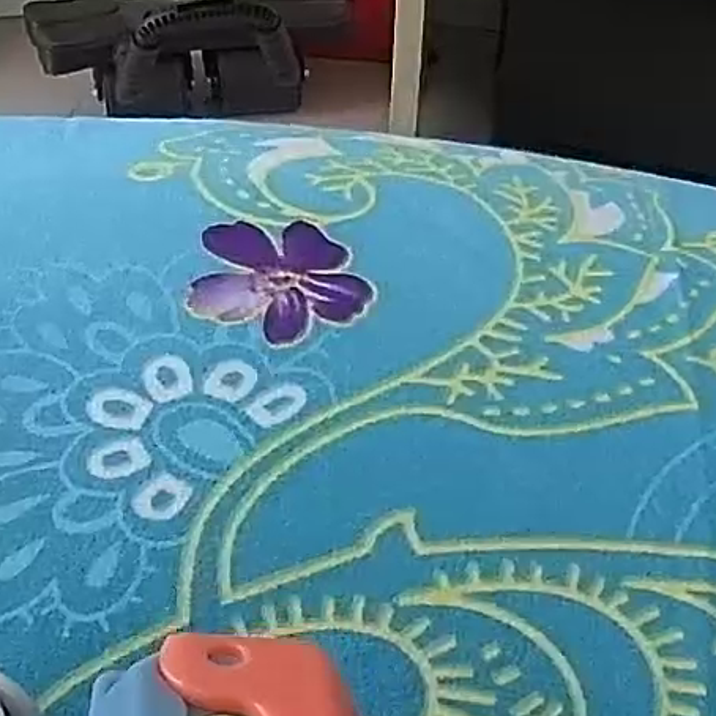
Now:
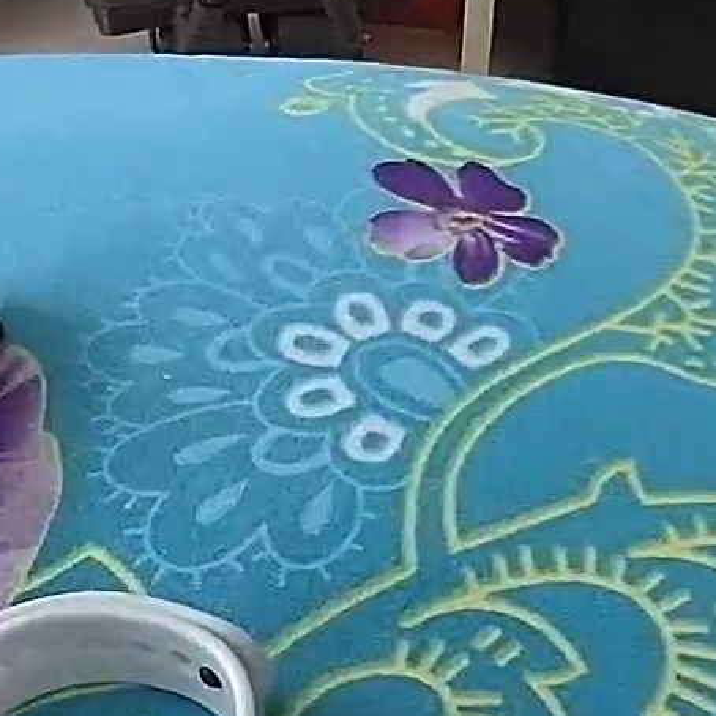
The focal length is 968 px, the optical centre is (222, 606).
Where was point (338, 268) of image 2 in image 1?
[153, 333]
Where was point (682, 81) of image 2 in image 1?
[612, 113]
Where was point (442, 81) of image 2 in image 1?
[294, 137]
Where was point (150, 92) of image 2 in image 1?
[18, 157]
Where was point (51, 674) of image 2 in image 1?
out of view
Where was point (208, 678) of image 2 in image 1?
out of view
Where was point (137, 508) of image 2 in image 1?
out of view
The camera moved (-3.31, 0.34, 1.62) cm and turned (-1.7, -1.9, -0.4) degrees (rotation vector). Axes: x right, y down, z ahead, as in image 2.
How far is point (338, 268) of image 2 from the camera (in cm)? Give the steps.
Match in image 1: (153, 333)
Lens distortion: too large to triangulate
Depth ≈ 19.8 cm
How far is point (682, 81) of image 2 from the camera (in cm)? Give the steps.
Match in image 1: (612, 113)
Lens distortion: too large to triangulate
Depth ≈ 91.8 cm
